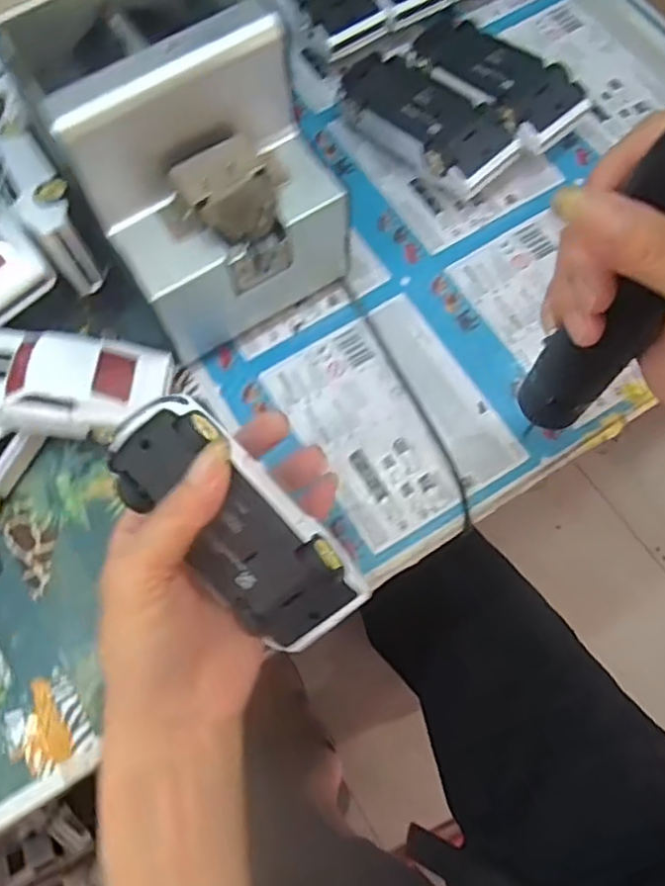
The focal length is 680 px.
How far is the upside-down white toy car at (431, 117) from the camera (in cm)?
46.1
